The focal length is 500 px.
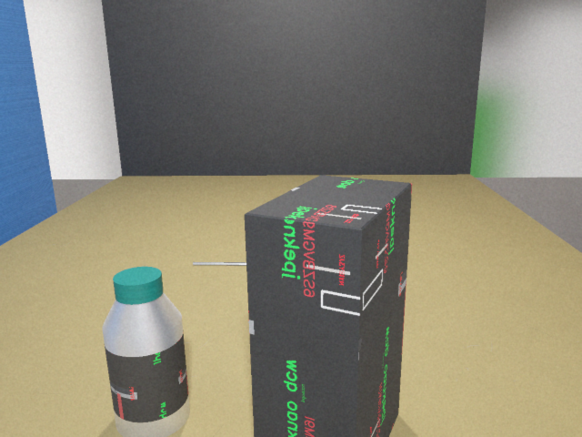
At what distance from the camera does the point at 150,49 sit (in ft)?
3.514

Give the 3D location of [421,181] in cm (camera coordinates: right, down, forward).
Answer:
(26.9, -7.6, 102.3)

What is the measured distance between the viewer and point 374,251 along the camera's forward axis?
0.783ft

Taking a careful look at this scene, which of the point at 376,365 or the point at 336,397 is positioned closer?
the point at 336,397

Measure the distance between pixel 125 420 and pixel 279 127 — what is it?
0.857 m

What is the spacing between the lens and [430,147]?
1107mm

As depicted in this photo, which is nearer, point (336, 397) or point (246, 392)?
point (336, 397)

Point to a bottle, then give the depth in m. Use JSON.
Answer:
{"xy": [145, 356], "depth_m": 0.307}

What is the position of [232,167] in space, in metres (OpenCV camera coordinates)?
(-0.135, -0.116, 1.140)

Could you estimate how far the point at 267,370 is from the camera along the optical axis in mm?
262

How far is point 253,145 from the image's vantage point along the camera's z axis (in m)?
1.123

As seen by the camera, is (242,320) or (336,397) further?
(242,320)

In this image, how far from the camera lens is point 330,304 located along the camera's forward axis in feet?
0.768

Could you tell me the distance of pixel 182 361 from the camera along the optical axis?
0.331 m

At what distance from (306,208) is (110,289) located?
0.375m

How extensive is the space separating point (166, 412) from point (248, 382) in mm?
76

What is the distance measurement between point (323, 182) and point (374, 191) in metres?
0.036

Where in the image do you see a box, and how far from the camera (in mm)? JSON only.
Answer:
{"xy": [327, 307], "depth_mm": 235}

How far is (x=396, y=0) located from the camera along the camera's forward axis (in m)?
1.021
